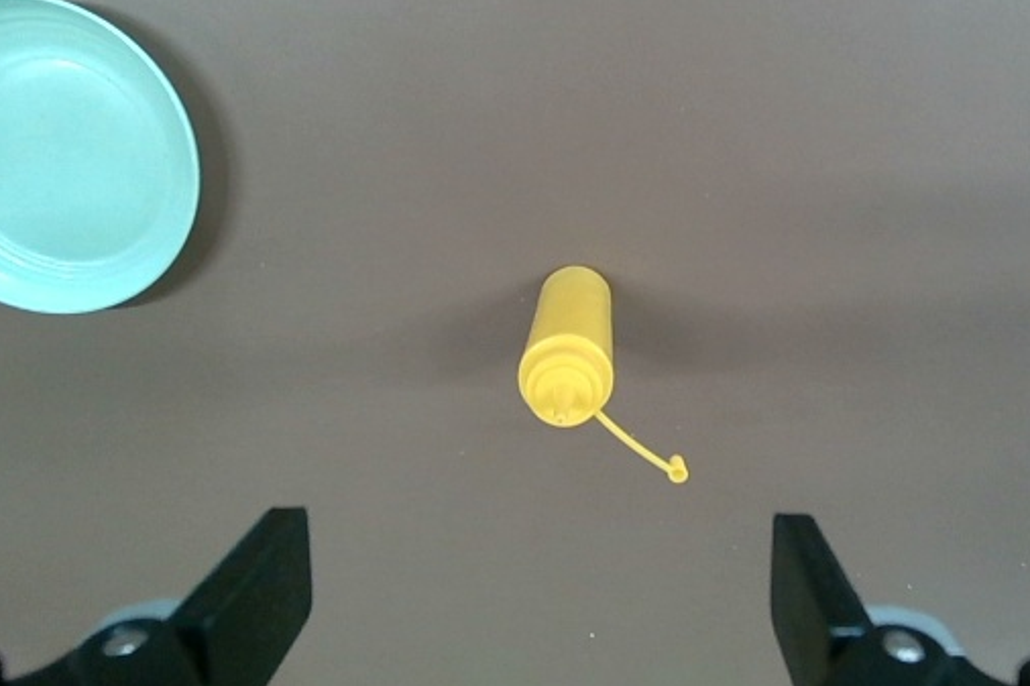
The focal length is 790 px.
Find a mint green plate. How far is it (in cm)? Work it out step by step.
Position in the image: (72, 169)
Endpoints: (71, 5), (71, 312)
Size in the image = 312 - 5 = 307 px
True size ≈ 19.3 cm
Distance = focal length × true size / size in the image = 790 × 19.3 / 307 = 49.7 cm
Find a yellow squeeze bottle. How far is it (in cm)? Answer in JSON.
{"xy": [564, 371], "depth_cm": 37.7}
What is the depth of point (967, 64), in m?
0.485
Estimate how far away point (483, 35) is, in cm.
48.1
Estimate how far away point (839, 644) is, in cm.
11.1
